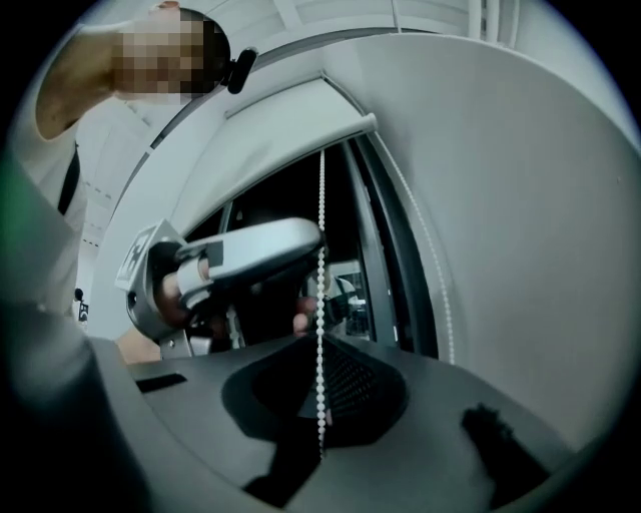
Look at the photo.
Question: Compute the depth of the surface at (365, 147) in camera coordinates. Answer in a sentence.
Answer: It's about 305 mm away.

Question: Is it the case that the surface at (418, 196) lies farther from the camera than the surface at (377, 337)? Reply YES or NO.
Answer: NO.

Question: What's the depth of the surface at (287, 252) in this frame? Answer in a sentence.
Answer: It's about 89 mm away.

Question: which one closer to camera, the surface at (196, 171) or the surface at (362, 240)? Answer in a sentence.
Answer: The surface at (362, 240) is the nearer one.

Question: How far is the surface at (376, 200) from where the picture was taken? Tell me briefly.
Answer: Roughly 270 mm from the viewpoint.

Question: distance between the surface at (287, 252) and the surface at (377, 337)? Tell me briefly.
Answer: Looks like 216 mm.

